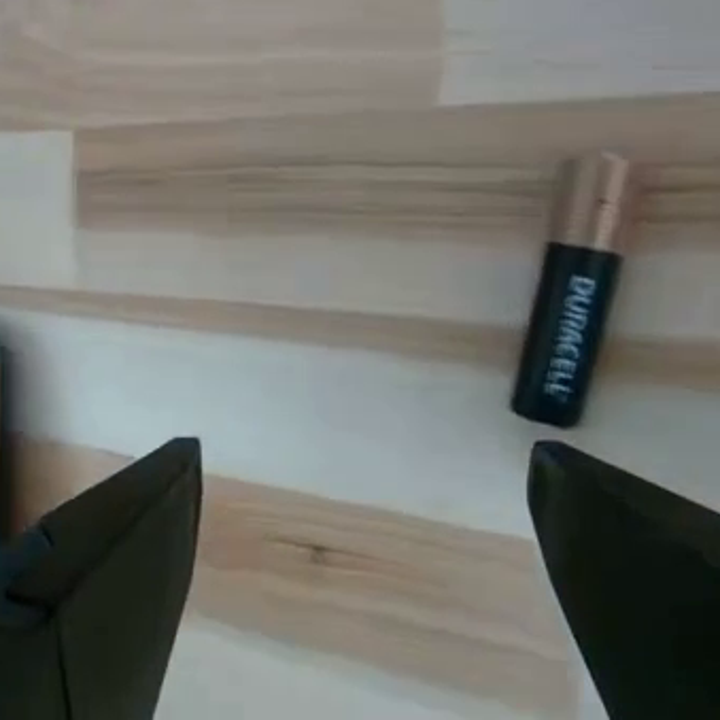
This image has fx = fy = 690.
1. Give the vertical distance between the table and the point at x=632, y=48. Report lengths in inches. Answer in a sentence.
It's 0.0 inches up.
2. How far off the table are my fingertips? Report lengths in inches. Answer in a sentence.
The tips are 1.5 inches up.
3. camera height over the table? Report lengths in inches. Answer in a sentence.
It's 5.5 inches up.
